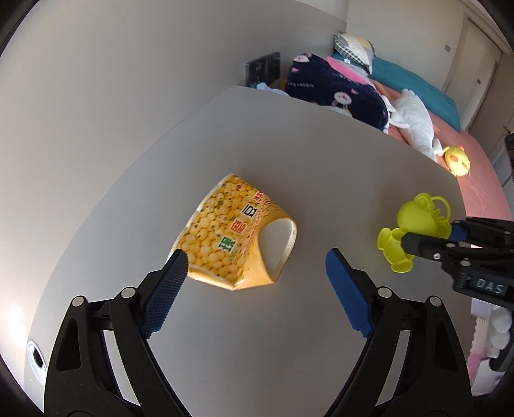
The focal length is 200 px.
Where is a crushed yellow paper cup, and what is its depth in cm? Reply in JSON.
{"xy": [238, 238], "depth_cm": 15.7}
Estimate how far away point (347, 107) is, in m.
0.415
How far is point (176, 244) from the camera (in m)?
0.145
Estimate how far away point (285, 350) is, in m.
0.119
